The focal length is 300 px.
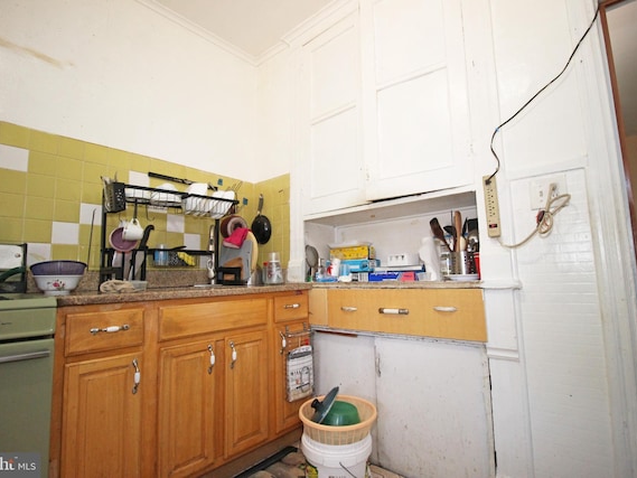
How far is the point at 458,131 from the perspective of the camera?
1.56 m

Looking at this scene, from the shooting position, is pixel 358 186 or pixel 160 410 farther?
pixel 358 186

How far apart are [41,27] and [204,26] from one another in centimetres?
102

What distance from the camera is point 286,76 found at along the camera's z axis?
249 cm

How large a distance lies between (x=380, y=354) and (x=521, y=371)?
2.11 feet

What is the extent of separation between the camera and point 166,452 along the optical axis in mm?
1257

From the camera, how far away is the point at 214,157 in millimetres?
2356

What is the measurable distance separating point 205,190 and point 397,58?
1462 millimetres

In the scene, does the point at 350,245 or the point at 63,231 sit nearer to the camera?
the point at 63,231

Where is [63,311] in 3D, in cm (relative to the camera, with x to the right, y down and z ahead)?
(-89, 25, 107)

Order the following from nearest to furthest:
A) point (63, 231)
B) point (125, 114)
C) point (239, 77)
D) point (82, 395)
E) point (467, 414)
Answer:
point (82, 395) < point (467, 414) < point (63, 231) < point (125, 114) < point (239, 77)

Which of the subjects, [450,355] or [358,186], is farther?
[358,186]

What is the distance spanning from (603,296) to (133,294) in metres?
1.84

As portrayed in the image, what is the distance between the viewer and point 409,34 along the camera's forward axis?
178cm

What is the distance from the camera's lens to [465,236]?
1699mm

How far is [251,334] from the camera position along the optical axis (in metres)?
1.62

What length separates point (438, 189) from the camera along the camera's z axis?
5.31 feet

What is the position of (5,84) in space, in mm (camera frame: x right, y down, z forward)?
(-1562, -771, 1533)

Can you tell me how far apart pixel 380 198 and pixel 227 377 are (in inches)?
50.0

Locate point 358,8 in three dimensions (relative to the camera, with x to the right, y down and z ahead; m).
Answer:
(0.27, -1.54, 2.02)

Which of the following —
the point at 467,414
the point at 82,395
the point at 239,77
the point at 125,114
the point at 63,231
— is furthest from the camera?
the point at 239,77

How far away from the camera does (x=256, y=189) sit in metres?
2.61

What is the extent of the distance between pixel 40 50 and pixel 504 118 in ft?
7.91
